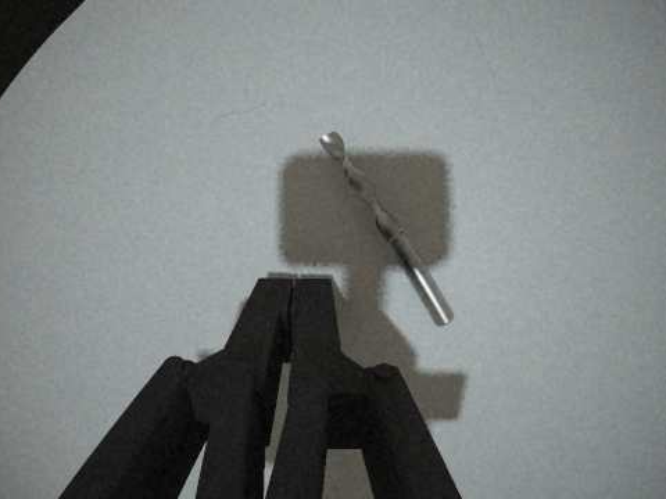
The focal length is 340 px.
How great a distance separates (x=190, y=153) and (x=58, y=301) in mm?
125

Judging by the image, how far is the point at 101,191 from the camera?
0.469 feet

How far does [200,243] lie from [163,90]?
0.08m

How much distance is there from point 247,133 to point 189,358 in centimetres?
9.9

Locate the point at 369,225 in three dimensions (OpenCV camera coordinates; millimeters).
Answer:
(13, -9, 120)

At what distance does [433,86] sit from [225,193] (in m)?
0.09

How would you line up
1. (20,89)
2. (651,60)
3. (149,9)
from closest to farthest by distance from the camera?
(651,60)
(149,9)
(20,89)

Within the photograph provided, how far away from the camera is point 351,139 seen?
0.12 m

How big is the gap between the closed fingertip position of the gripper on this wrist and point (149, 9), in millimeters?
179

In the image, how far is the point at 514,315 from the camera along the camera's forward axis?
0.366ft

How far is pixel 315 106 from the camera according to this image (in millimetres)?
122

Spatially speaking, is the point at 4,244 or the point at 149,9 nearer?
the point at 149,9

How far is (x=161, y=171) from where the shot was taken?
0.14 m

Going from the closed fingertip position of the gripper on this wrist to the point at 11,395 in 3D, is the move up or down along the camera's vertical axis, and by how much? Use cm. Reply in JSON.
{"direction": "down", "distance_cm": 10.6}

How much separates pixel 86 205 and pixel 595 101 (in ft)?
0.80

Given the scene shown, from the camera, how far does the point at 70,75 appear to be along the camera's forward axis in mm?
149

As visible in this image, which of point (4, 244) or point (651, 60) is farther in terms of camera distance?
point (4, 244)

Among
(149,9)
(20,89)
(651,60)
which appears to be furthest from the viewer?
(20,89)

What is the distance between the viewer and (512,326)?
112mm

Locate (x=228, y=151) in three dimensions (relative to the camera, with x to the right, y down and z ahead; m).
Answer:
(-0.042, -0.040, 0.129)

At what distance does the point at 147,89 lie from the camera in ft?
0.45

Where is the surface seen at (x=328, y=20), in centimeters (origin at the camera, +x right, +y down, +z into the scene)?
(-0.1, -9.6, 12.0)

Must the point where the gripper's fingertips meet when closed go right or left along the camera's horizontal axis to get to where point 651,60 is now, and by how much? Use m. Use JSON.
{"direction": "right", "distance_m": 0.165}

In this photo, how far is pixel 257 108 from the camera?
4.98 inches

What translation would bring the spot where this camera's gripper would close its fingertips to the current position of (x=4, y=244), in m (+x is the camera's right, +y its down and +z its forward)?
(-0.226, -0.023, 0.048)

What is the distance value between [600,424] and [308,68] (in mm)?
197

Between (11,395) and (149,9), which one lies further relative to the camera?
(11,395)
